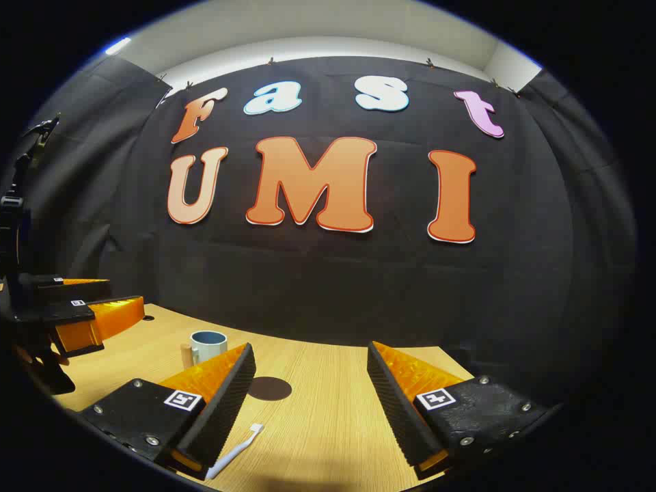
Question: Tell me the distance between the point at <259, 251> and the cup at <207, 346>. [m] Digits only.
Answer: 0.362

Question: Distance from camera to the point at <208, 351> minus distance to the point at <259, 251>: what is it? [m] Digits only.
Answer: -0.302

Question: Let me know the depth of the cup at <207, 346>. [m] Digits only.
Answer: 0.327

